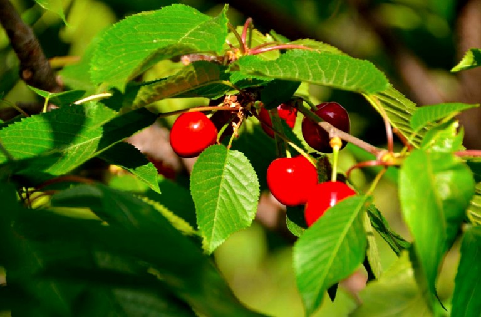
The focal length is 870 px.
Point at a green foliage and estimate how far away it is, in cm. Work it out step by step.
Location: (330, 250)
Edges: (302, 300), (360, 197)
Size in pixels = √((360 − 302)² + (300 − 197)²) = 118 px
True size ≈ 4.1 cm
Distance = focal length × true size ÷ size in pixels = 870 × 4.1 ÷ 118 = 30.2 cm
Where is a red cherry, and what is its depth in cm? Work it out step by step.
Location: (291, 180)
Edges: (274, 196), (310, 162)
Size in pixels = √((310 − 274)² + (196 − 162)²) = 50 px
True size ≈ 2.0 cm
Distance = focal length × true size ÷ size in pixels = 870 × 2.0 ÷ 50 = 34.8 cm
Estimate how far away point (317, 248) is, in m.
0.30
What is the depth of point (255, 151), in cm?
50.4
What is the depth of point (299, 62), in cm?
32.7
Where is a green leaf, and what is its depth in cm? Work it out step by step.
Location: (317, 69)
Edges: (233, 63), (386, 78)
Size in pixels = √((386 − 233)² + (78 − 63)²) = 154 px
True size ≈ 5.7 cm
Distance = focal length × true size ÷ size in pixels = 870 × 5.7 ÷ 154 = 32.2 cm
